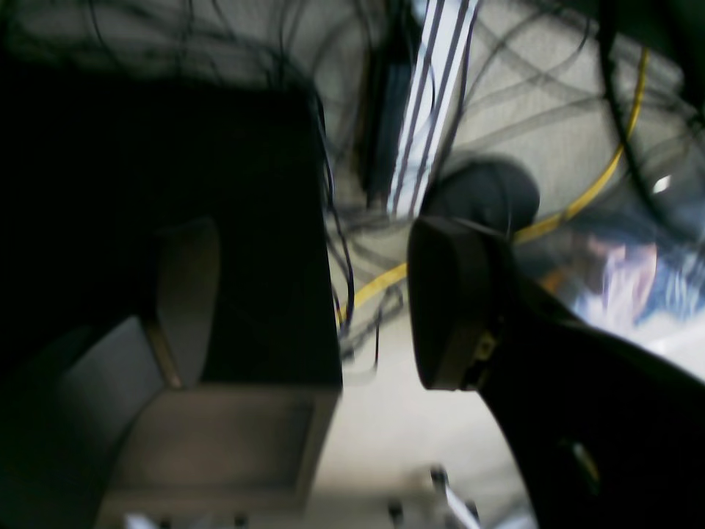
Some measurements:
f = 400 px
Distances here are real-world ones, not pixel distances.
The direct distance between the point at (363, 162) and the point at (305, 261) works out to 40.1 cm.
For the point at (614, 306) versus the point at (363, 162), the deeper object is the point at (614, 306).
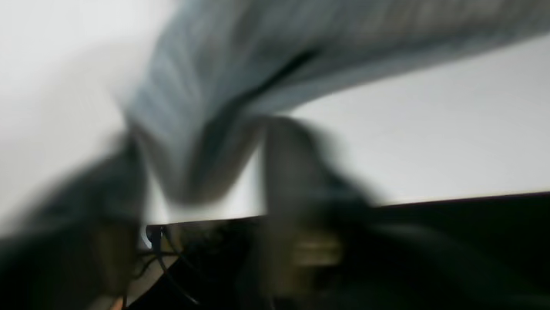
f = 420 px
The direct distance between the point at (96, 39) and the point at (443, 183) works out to 15.7 cm.
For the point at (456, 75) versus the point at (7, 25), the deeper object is the point at (7, 25).
